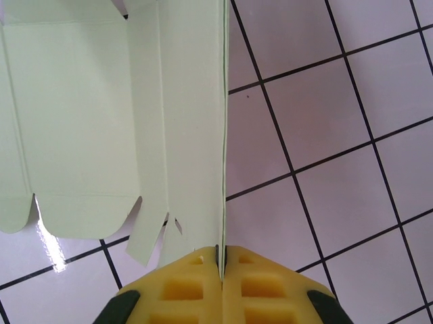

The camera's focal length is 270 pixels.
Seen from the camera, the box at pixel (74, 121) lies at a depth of 22.0 centimetres.
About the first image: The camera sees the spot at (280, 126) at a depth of 27.7 centimetres.
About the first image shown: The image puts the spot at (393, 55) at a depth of 29.6 centimetres.
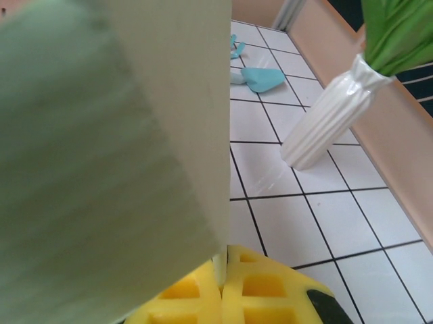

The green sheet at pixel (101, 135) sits 4.5 centimetres from the camera.
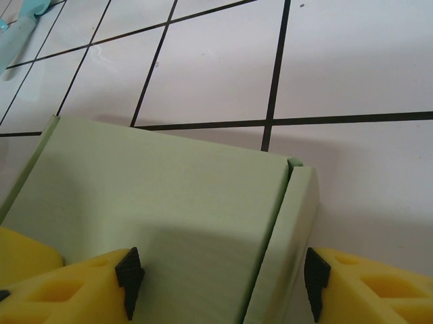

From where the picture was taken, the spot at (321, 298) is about 8.0 centimetres away.
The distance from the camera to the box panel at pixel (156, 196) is 10.6 centimetres.
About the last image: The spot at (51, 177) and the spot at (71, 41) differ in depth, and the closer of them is the spot at (51, 177).
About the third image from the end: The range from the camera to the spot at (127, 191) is 22.3 centimetres.
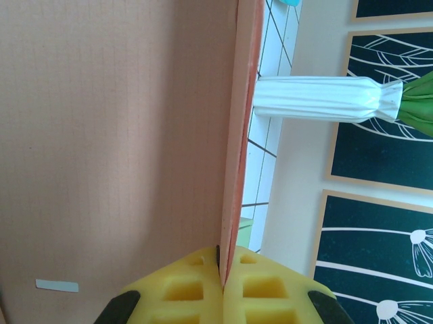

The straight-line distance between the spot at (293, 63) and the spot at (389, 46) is 19.2 centimetres.
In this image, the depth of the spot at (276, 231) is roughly 59.3 centimetres.
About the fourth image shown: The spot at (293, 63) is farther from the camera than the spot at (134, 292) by 55.2 centimetres.
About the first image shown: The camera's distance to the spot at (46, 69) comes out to 21.6 centimetres.
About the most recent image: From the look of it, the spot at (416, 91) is 30.3 centimetres from the camera.
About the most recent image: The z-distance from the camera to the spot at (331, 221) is 55.3 centimetres.
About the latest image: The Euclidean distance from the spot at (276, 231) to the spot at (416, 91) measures 38.3 centimetres.
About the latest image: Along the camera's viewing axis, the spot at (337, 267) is 53.9 centimetres out.
